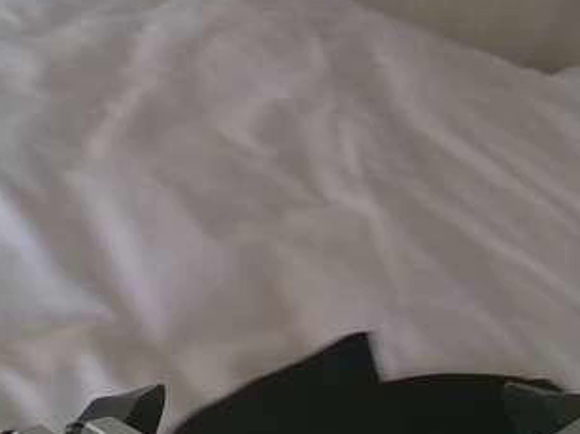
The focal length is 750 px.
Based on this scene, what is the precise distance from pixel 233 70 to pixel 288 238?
341 mm

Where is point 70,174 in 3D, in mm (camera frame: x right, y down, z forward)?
(-134, -26, 460)

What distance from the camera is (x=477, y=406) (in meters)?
0.37

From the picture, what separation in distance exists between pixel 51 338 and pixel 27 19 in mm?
500

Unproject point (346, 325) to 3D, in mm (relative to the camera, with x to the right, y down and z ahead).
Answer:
(32, 61, 415)

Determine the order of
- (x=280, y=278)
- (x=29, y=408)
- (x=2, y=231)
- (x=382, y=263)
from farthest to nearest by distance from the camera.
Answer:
1. (x=382, y=263)
2. (x=280, y=278)
3. (x=2, y=231)
4. (x=29, y=408)

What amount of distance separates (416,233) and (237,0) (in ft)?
2.05

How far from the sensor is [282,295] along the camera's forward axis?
42.1 centimetres

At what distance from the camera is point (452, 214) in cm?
62.3

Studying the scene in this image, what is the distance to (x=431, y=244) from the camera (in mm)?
545

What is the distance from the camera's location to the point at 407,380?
0.38 meters

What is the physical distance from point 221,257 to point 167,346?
8.6 centimetres

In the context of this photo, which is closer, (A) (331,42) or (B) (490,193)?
(B) (490,193)

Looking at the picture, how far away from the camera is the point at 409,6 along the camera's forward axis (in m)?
3.43

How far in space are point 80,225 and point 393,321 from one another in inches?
7.31

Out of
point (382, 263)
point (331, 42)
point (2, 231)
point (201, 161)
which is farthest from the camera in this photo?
point (331, 42)

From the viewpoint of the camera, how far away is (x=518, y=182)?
0.76 m

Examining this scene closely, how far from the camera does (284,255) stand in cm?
45.5

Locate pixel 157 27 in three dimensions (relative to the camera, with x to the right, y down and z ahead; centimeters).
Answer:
(-14.9, -21.4, 84.8)

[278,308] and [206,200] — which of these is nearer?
[278,308]

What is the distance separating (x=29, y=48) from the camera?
650 millimetres

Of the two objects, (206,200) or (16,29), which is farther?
(16,29)

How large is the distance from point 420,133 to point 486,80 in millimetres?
440
